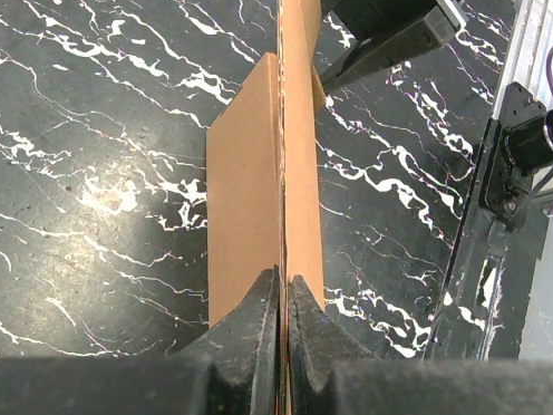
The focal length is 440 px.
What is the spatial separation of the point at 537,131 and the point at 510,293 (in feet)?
0.62

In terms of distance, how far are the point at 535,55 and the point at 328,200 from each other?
43.9 cm

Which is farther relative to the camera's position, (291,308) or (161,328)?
(161,328)

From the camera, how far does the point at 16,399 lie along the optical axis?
3.2 centimetres

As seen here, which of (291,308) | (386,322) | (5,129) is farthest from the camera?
(386,322)

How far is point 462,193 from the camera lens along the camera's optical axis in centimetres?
50.0

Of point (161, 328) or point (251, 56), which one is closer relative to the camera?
point (161, 328)

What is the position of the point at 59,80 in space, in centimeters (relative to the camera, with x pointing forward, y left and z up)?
(35.0, 17.0, 9.9)

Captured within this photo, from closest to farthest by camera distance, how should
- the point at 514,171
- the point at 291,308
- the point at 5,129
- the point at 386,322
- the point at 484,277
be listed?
the point at 291,308 → the point at 5,129 → the point at 386,322 → the point at 484,277 → the point at 514,171

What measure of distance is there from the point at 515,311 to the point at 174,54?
1.503 ft

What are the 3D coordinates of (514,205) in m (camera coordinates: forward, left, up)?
(0.516, -0.287, 0.002)

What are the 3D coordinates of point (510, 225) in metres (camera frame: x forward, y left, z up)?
(0.514, -0.281, -0.022)

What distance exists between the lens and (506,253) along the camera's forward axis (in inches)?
19.97

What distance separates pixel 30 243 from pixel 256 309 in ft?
0.88

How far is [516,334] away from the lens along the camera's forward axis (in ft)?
1.58

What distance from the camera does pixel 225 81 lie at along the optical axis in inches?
16.15

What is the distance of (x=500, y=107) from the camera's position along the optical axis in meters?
0.56

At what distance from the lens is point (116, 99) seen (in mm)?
365

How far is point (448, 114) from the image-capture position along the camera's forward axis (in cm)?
52.3

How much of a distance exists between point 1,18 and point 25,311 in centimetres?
22.4

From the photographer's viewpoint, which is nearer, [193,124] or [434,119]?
[193,124]

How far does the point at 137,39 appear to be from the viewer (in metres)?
0.39
